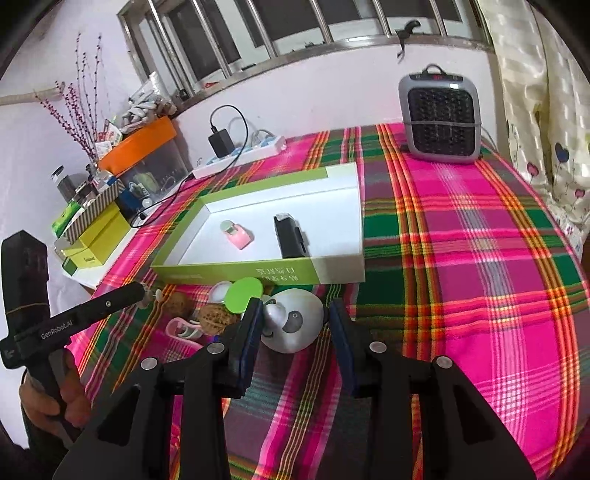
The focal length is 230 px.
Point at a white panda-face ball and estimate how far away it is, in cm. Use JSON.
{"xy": [293, 325], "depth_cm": 11.6}
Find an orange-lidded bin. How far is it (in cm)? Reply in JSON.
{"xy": [144, 147], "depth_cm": 46.9}
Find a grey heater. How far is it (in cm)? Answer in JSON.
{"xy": [441, 121], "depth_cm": 21.9}
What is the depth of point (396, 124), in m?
0.431
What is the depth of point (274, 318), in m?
0.117
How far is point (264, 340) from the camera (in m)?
0.120
